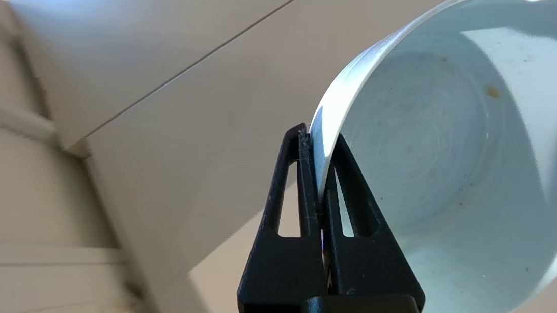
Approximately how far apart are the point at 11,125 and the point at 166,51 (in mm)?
219

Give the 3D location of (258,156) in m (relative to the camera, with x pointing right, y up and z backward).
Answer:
(-0.025, 0.000, -0.411)

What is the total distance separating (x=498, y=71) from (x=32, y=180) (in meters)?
0.470

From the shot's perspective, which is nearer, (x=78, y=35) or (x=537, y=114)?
(x=537, y=114)

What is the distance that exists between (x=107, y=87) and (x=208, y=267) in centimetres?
30.9

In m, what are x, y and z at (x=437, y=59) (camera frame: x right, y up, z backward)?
(0.088, 0.054, -0.180)

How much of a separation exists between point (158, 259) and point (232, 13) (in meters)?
0.358

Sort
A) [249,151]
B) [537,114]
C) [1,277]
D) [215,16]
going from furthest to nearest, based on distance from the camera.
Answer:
[215,16]
[249,151]
[1,277]
[537,114]

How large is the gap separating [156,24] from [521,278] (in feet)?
1.773

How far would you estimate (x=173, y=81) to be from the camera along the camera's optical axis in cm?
47.3

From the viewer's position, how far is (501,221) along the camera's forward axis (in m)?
0.193

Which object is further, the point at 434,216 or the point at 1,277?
the point at 1,277

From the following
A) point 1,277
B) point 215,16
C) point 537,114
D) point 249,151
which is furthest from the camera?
point 215,16

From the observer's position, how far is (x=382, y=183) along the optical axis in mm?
200

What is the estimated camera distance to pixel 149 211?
414mm

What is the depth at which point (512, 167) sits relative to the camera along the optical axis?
19.4 centimetres

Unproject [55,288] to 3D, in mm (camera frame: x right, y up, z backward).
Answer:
(-215, -127, -321)

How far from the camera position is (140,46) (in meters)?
0.506

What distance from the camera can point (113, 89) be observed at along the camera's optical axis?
488mm

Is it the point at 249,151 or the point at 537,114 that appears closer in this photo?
the point at 537,114

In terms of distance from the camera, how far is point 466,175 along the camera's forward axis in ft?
0.676

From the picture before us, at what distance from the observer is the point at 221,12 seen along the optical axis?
1.630 ft

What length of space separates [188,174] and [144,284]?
0.446 ft
